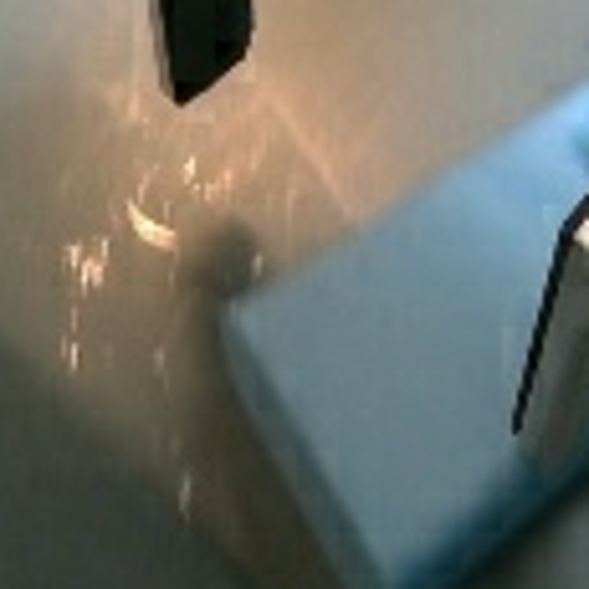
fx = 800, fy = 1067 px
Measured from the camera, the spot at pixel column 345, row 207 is 184 millimetres away.
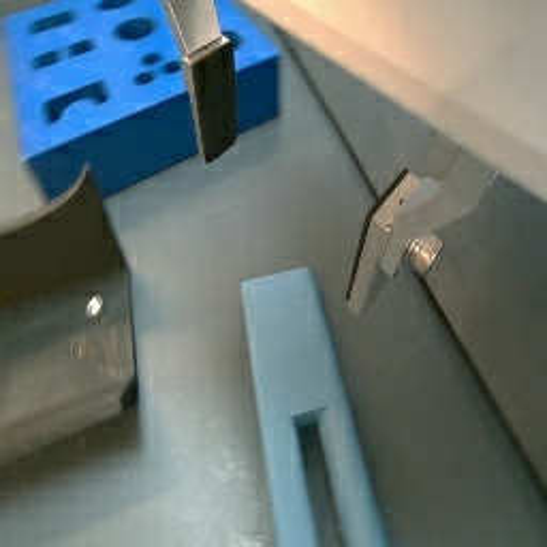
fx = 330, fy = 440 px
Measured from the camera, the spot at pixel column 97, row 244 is 231 millimetres away.
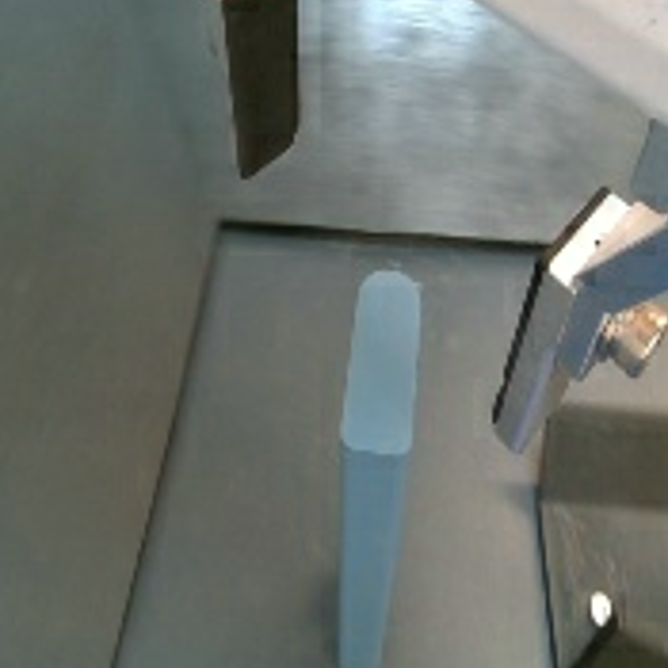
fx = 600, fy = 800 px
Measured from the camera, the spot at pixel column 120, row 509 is 297 millimetres away.
